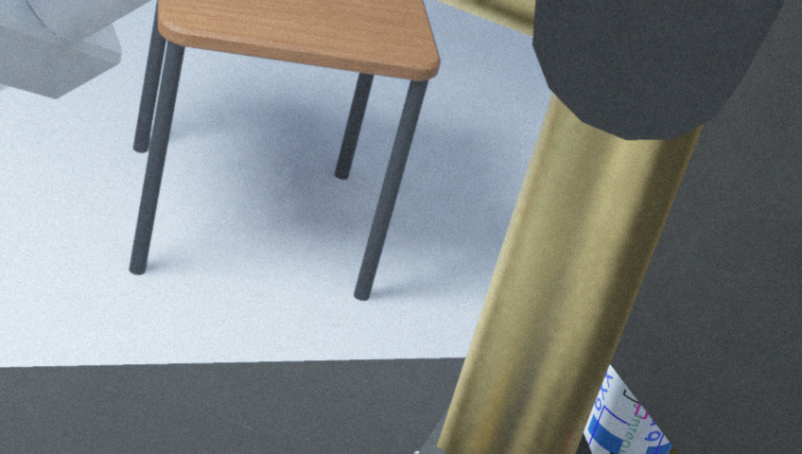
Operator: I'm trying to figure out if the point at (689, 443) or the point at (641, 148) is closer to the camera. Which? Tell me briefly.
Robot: The point at (641, 148) is nearer.
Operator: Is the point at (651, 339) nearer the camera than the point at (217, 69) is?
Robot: Yep.
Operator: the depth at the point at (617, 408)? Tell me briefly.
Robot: That's 41.1 inches.
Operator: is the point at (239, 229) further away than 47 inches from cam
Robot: Yep.
